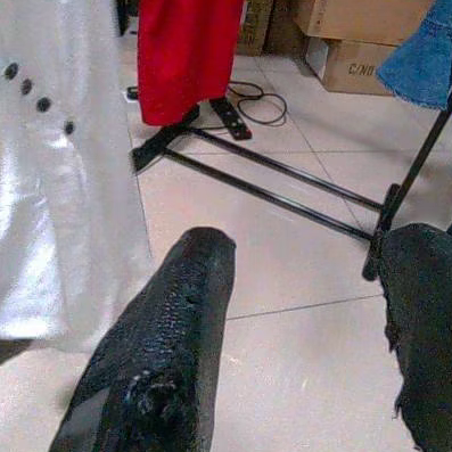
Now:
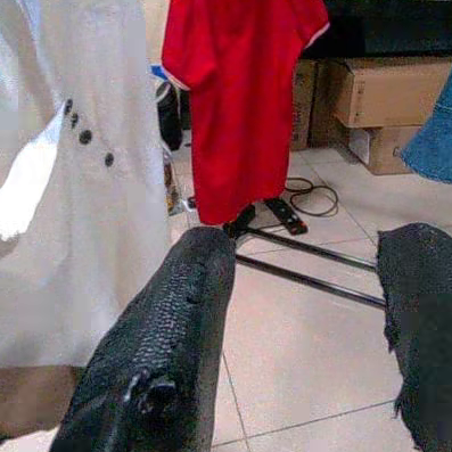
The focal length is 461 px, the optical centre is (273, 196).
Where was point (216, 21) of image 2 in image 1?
out of view
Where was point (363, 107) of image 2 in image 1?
[326, 15]
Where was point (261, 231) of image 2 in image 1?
[204, 132]
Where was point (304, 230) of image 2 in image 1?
[248, 136]
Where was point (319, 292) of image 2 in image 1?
[259, 200]
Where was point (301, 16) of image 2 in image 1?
out of view
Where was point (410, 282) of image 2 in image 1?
on the gripper
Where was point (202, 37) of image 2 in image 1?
out of view
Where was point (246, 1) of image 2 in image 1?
out of view
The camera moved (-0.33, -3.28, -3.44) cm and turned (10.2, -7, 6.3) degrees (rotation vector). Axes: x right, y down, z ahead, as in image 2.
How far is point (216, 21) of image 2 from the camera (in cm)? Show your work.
Match in image 1: out of view, so can't triangulate
Depth ≈ 99.6 cm
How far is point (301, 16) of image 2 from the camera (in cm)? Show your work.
Match in image 1: out of view, so can't triangulate
Depth ≈ 105.3 cm
